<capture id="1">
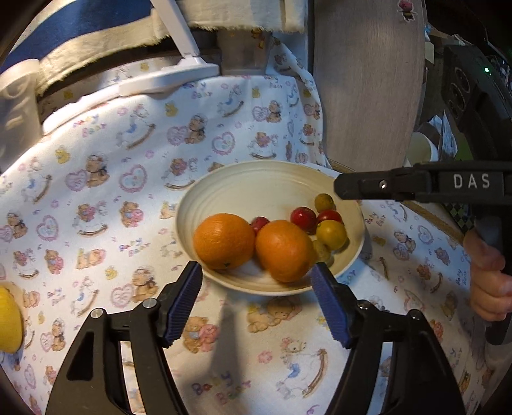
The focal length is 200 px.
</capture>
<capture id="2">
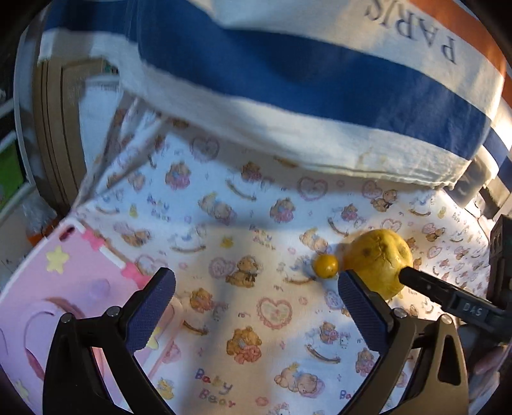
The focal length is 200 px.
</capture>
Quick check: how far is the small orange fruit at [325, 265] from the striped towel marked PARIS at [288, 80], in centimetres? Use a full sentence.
Measured in 3D, the distance from the small orange fruit at [325, 265] to the striped towel marked PARIS at [288, 80] is 18.1 cm.
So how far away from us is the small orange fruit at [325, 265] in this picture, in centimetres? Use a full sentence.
The depth of the small orange fruit at [325, 265] is 19.8 cm.
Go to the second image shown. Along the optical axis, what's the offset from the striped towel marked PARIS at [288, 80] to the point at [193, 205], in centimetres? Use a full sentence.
The front-to-back separation from the striped towel marked PARIS at [288, 80] back to the point at [193, 205] is 11.7 cm.
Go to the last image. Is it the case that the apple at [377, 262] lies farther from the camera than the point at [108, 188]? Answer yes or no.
no
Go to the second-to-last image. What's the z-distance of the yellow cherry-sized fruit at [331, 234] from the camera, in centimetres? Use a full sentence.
The range from the camera to the yellow cherry-sized fruit at [331, 234] is 16.5 cm.
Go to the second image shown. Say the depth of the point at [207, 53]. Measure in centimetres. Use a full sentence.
The point at [207, 53] is at a depth of 9.5 cm.
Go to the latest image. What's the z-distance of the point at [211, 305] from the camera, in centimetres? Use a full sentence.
The scene depth at the point at [211, 305] is 16.3 cm.
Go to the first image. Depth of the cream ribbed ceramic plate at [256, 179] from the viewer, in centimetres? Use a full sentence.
Measured from the camera, the cream ribbed ceramic plate at [256, 179] is 26.0 cm away.
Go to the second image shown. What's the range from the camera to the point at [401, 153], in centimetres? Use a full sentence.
The estimated depth of the point at [401, 153] from the camera is 13.0 cm.
